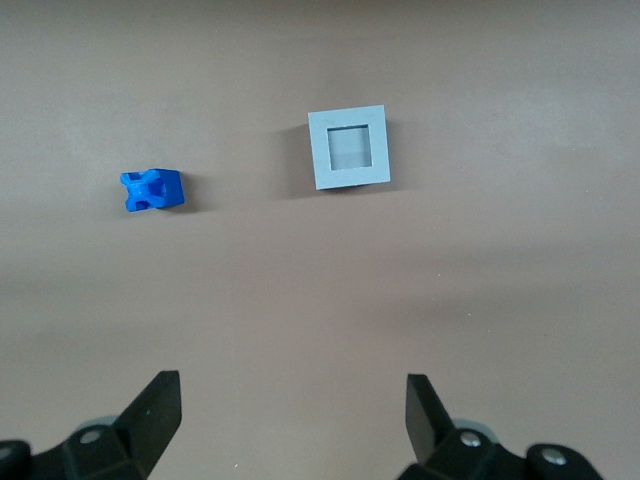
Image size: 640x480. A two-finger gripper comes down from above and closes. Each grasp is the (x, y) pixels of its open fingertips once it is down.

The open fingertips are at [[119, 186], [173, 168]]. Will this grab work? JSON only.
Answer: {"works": true}

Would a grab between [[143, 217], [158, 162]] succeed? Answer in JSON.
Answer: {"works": true}

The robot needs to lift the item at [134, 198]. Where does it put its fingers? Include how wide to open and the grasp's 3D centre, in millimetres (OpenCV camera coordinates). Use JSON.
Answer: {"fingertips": [[111, 187], [185, 188]], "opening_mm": 88, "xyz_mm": [-215, -64, 469]}

